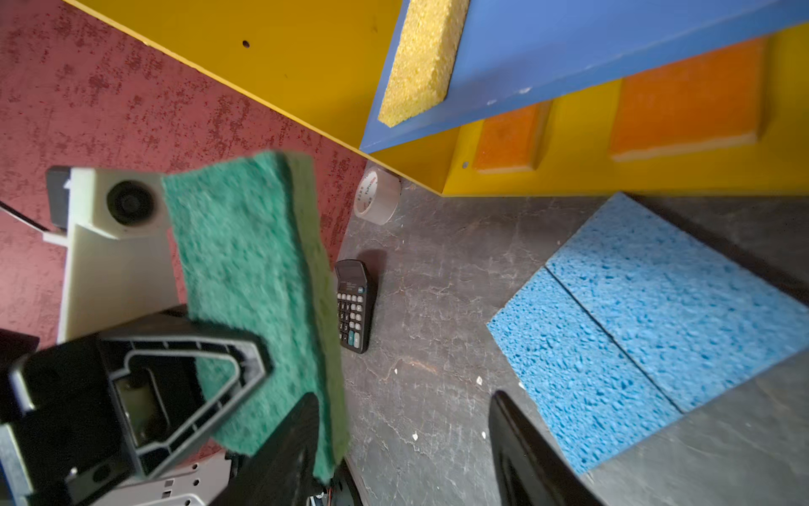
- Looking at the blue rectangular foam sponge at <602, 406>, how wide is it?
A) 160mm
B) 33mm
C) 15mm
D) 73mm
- D
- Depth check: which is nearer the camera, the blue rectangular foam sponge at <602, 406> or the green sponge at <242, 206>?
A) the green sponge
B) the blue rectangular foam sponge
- A
